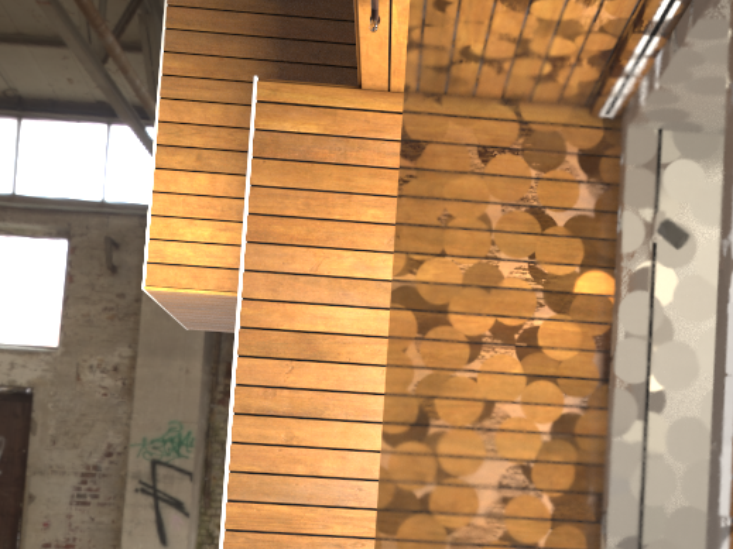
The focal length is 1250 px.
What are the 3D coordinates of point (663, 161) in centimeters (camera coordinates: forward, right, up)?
(138, 33, 12)

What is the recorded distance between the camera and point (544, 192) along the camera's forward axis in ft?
4.50

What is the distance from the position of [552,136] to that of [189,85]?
613 cm

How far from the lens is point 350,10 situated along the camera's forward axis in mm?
7397

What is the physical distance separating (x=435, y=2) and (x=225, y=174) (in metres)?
5.91

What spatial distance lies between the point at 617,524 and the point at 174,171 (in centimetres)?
614

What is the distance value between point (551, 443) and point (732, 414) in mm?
201

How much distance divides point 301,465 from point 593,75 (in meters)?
4.53

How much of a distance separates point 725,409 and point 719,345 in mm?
71

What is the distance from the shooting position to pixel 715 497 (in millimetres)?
1308

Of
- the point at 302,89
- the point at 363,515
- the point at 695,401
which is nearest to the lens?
the point at 695,401

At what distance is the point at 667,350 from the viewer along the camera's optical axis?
52.7 inches

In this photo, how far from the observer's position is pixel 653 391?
1.33 m

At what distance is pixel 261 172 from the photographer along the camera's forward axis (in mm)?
6010

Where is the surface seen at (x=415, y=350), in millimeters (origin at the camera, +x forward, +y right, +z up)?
(1340, 53, -81)

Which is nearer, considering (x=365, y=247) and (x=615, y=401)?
(x=615, y=401)

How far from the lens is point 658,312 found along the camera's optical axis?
1345mm

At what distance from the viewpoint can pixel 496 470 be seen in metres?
1.32

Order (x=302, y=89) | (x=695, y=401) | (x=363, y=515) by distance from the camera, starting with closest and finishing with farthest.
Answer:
(x=695, y=401), (x=363, y=515), (x=302, y=89)

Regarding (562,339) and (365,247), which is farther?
(365,247)

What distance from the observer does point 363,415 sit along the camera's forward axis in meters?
5.80

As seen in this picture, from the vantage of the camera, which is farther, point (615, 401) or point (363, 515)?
point (363, 515)

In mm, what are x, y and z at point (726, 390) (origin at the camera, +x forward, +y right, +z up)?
(1329, 391, -124)
